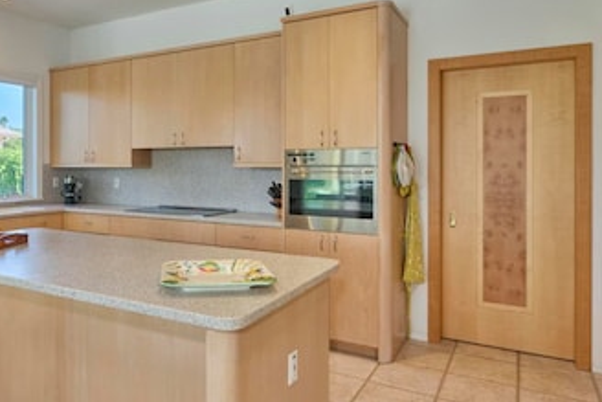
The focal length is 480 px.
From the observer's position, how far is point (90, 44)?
502 centimetres

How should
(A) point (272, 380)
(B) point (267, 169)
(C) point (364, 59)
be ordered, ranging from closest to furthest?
(A) point (272, 380), (C) point (364, 59), (B) point (267, 169)

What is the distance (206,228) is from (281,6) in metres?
2.03

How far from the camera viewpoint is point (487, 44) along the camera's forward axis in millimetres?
3582

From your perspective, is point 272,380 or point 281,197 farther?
point 281,197

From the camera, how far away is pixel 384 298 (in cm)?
341

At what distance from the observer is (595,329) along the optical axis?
3500mm

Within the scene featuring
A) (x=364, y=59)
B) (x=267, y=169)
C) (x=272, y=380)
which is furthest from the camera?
(x=267, y=169)

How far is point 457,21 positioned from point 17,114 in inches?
168

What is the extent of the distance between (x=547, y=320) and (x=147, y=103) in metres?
3.65

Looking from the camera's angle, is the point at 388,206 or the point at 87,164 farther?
the point at 87,164

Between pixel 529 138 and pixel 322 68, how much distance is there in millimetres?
1497

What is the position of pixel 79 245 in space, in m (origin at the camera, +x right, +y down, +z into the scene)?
(-1.16, 0.23, 2.37)

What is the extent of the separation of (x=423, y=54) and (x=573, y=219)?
1503 millimetres

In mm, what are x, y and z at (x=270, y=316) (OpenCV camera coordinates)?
(-115, 385, 1641)

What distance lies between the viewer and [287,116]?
3655 millimetres

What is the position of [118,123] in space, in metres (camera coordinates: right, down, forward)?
(-1.85, -0.78, 4.56)

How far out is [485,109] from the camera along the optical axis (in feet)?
12.1

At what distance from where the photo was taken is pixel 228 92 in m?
4.07

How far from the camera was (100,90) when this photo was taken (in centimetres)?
463

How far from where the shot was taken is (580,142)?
343cm

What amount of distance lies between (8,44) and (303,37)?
3.11 m

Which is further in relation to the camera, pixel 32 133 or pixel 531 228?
pixel 32 133
